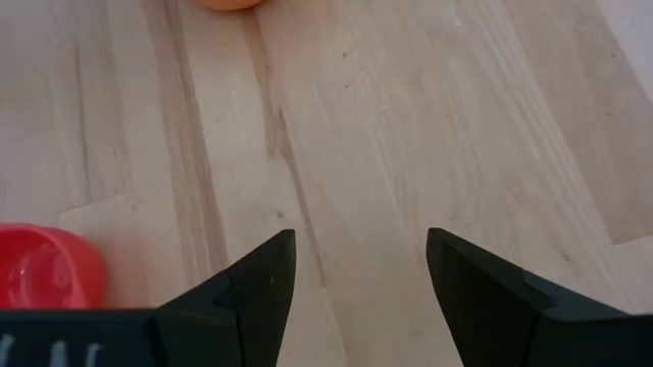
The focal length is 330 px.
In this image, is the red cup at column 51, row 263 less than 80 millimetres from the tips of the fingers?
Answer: No.
